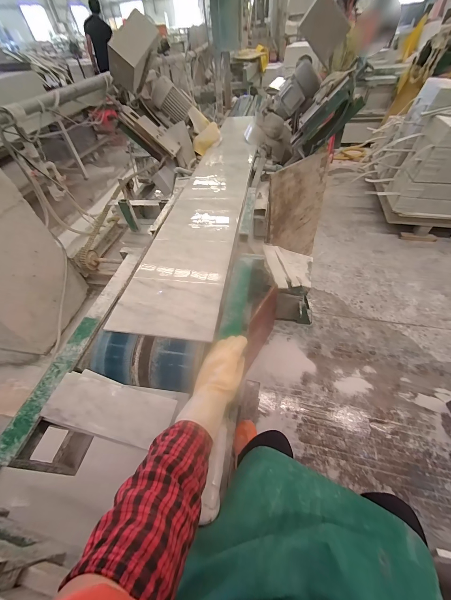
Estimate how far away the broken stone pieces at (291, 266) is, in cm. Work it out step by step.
Endpoints: (264, 260), (312, 260)
Real span: about 26.7 cm
Span in pixels = 312 - 264 = 48 px
Focal length: about 230 px
Distance = focal length * real span / span in pixels = 230 * 26.7 / 48 = 127.9 cm
